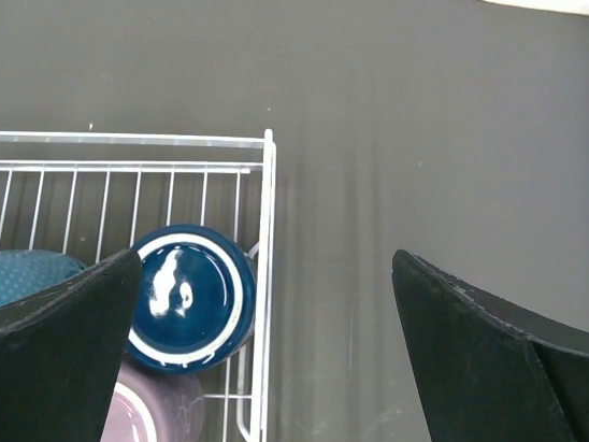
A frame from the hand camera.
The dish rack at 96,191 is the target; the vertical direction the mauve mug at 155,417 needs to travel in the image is up.
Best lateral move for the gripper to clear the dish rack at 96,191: right.
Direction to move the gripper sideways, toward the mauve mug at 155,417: left.
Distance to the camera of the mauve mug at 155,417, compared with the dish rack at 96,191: closer.
